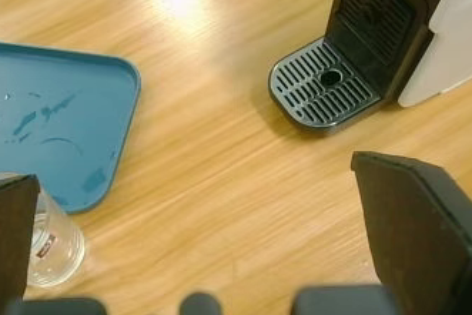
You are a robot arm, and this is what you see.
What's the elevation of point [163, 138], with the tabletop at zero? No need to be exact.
0cm
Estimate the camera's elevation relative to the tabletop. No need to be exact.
34cm
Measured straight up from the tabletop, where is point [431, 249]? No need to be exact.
26cm
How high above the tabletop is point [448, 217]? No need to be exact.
26cm
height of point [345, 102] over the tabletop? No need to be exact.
2cm
